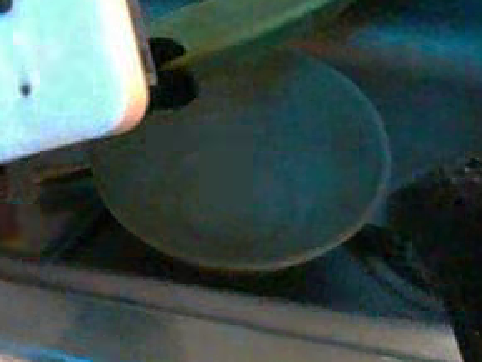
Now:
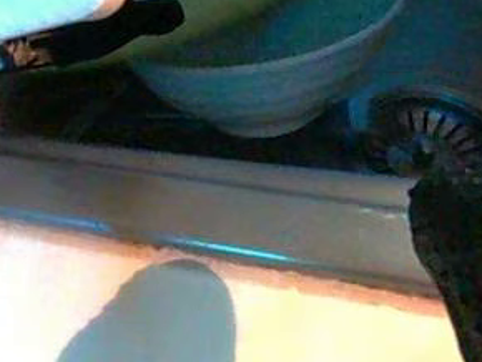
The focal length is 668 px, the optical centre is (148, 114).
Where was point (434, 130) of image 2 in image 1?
hidden
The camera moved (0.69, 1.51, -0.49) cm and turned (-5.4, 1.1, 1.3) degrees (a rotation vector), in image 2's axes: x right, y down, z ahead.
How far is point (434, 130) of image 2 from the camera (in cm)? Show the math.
In image 1: hidden, so can't triangulate
Depth: about 40.2 cm
